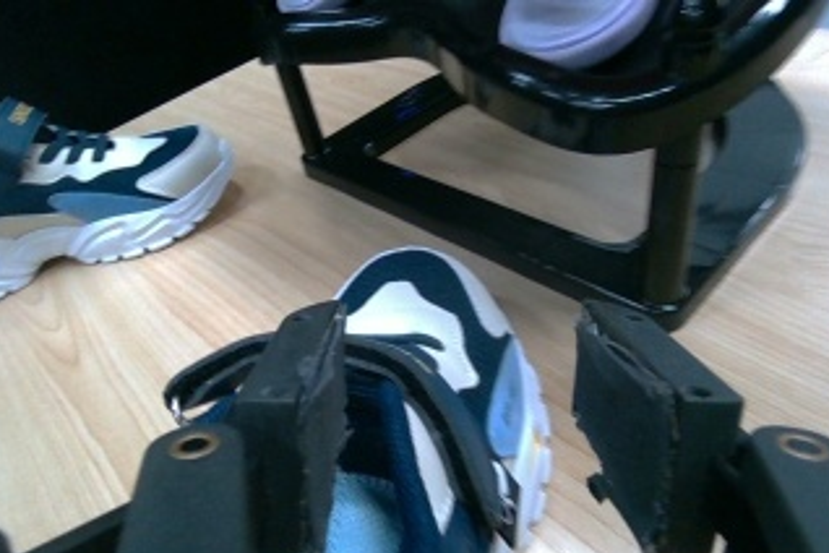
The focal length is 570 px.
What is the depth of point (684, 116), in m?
0.171
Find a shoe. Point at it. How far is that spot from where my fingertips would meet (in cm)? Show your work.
Where the fingertips would meet: pixel (457, 355), depth ≈ 11.2 cm
Shoe: pixel (569, 32), depth ≈ 18.7 cm
Ahead = object depth − fingertip depth = 18.7 − 11.2 = 7.5 cm
Right of the fingertips ≈ 4.3 cm
Down from the fingertips ≈ -10.2 cm
Distance = √(ahead² + right² + down²) = √(7.5² + 4.3² + (-10.2)²) = 13.4 cm
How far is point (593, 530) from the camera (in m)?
0.185
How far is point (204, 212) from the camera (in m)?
0.365
